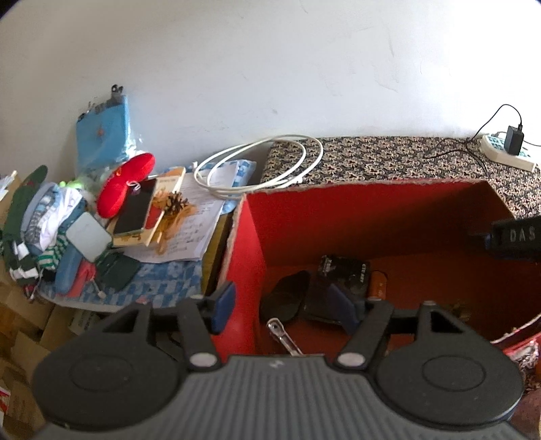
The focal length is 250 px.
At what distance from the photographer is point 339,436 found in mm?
35

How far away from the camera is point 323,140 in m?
0.59

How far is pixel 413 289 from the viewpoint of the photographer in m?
0.28

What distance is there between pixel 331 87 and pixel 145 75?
47.9cm

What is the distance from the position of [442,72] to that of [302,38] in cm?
34.9

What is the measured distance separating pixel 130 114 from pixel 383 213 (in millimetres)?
695

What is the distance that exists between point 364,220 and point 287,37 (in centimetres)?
44.9

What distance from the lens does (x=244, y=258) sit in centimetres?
24.1

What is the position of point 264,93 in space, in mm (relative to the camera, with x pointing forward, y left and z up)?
(544, 33, 315)

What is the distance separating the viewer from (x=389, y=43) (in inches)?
16.38

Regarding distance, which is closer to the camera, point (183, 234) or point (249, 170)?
point (183, 234)

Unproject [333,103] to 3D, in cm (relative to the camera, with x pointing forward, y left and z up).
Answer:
(54.4, -13.3, 29.3)

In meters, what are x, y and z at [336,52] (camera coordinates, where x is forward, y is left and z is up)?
(0.456, -0.130, 0.387)

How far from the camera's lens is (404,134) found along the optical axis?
56.7 centimetres

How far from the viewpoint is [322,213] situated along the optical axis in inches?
10.70

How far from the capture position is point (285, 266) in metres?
0.34

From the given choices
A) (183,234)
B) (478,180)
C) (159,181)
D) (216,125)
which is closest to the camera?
(478,180)

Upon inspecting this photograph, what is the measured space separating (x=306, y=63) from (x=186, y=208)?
41.4 centimetres

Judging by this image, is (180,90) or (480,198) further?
(180,90)

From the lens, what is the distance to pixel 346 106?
1.789ft

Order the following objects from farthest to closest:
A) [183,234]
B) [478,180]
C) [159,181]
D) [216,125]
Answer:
[216,125] → [159,181] → [183,234] → [478,180]

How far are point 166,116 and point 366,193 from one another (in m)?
0.59

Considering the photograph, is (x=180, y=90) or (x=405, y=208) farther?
(x=180, y=90)
